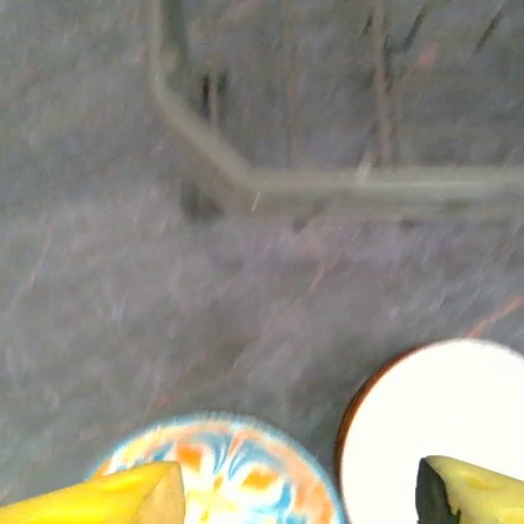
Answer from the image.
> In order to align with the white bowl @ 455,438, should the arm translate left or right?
right
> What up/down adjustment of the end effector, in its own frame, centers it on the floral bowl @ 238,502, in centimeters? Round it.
down by 13
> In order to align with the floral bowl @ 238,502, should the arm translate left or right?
left
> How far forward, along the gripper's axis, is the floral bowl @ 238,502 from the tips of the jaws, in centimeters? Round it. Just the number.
11
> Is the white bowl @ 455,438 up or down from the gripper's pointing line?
down
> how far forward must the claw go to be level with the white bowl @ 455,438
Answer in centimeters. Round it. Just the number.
12
